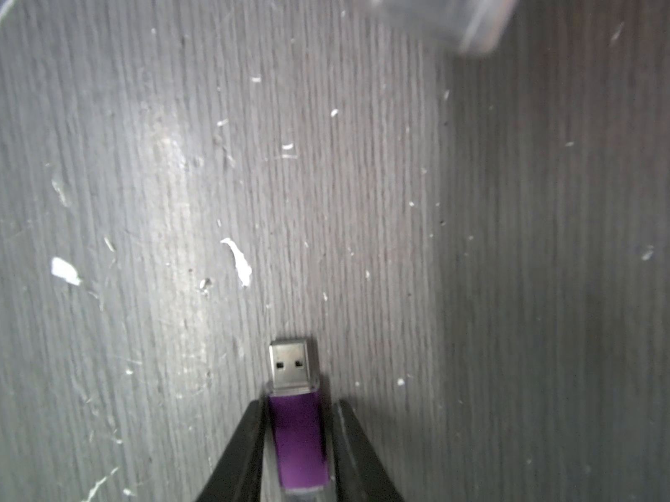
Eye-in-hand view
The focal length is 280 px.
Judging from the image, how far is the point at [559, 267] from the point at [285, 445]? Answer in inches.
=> I'd say 4.0 in.
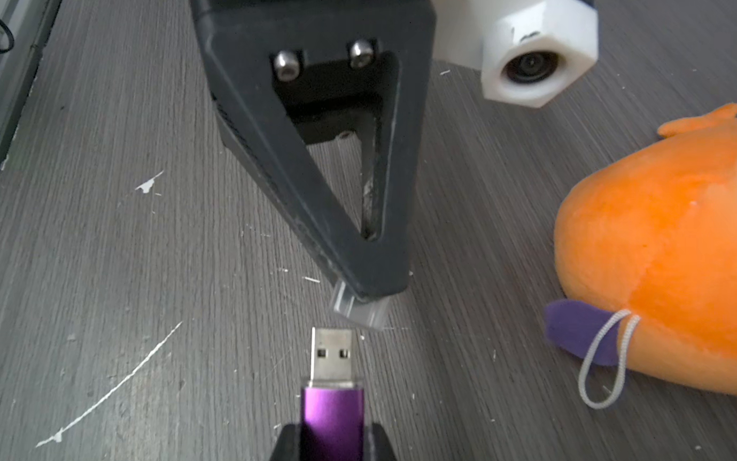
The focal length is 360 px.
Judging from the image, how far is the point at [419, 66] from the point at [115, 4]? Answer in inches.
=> I'd say 14.7 in.
